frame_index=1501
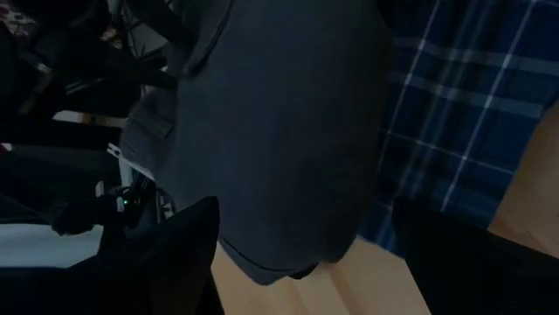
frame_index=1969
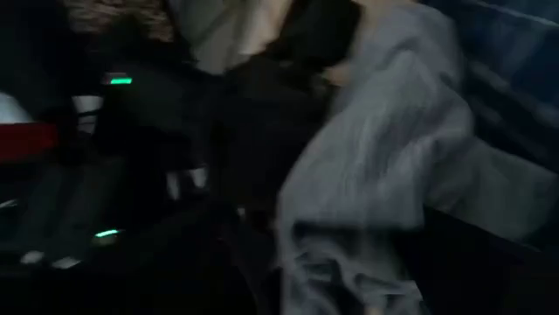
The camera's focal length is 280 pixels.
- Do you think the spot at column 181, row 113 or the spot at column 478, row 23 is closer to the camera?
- The spot at column 181, row 113.
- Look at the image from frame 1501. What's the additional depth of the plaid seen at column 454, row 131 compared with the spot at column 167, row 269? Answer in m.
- About 0.063 m.
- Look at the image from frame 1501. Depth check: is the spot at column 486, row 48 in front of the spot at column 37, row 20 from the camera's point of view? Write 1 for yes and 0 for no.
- 1
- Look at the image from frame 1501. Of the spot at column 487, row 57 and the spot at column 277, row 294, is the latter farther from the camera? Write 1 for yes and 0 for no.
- 1
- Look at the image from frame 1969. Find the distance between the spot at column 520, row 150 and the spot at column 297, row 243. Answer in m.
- About 0.160 m.
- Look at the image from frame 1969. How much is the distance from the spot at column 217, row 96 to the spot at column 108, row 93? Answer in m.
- About 0.070 m.
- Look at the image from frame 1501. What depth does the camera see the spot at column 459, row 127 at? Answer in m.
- About 0.129 m.
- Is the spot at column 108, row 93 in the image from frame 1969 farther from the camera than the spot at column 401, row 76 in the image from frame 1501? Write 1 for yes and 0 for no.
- 1
